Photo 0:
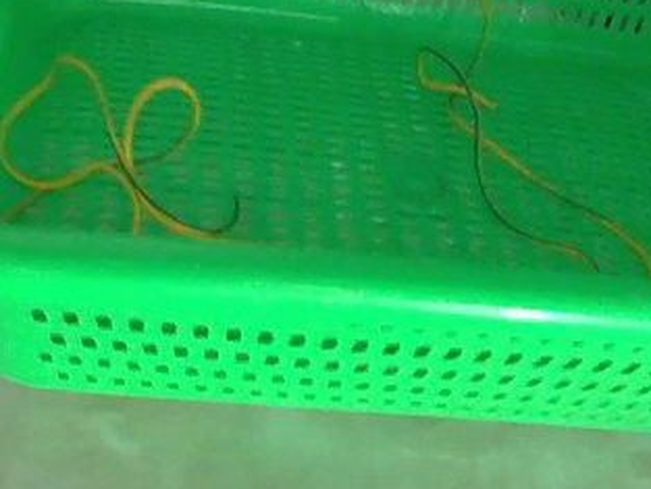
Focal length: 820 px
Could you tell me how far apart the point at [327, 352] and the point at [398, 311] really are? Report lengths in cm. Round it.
4
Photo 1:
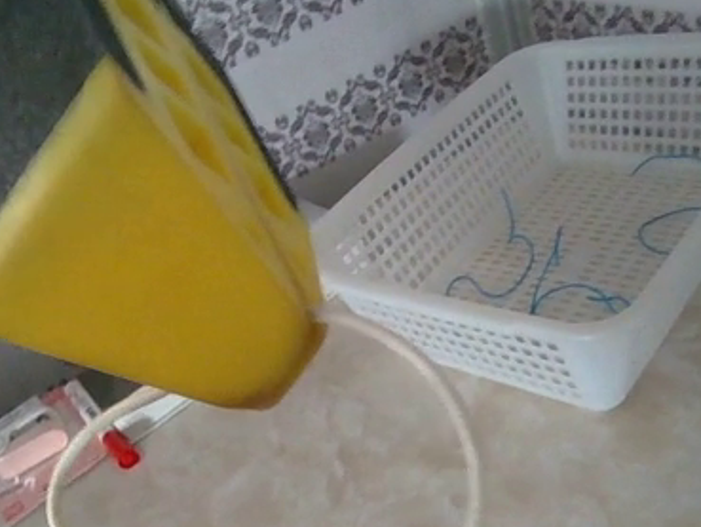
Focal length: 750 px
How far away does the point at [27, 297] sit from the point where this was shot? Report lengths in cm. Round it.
8
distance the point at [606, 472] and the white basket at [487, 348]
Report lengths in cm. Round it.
10
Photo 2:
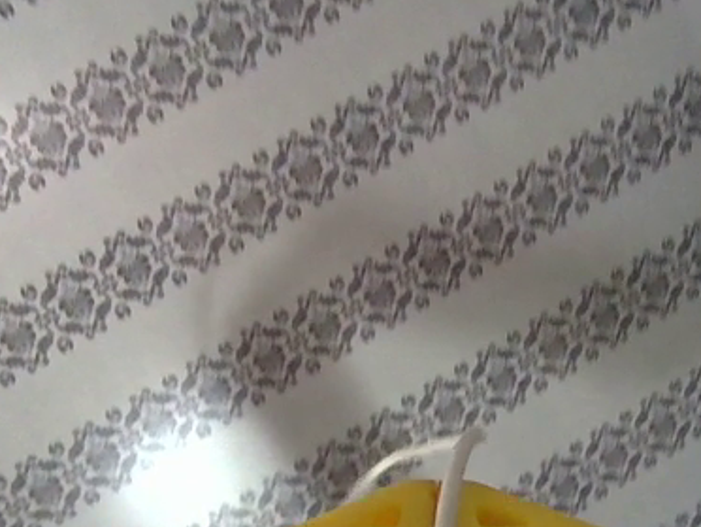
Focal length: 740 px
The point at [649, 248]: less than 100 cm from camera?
Yes.
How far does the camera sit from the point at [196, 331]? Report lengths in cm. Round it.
70
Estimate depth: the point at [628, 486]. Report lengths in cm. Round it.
74
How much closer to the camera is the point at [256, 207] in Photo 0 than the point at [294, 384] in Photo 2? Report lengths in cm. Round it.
43
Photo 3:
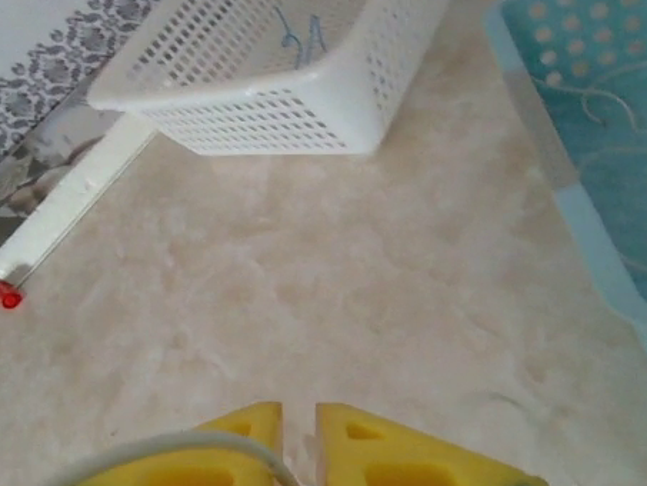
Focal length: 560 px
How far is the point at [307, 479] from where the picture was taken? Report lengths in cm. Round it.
28
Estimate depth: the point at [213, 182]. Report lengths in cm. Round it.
48
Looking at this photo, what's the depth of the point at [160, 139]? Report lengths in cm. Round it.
57
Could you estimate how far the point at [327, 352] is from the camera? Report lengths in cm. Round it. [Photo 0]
19
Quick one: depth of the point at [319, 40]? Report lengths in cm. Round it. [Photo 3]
52
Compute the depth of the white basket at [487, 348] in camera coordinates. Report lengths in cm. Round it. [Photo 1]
46
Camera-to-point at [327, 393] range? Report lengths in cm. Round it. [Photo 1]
56
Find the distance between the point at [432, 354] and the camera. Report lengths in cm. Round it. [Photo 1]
53
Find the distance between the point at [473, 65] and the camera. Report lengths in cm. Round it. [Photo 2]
67
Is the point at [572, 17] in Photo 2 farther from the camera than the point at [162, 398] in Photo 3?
Yes.
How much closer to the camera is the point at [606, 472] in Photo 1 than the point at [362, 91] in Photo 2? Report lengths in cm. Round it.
25
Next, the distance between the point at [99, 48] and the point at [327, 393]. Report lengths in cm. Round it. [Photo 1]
49
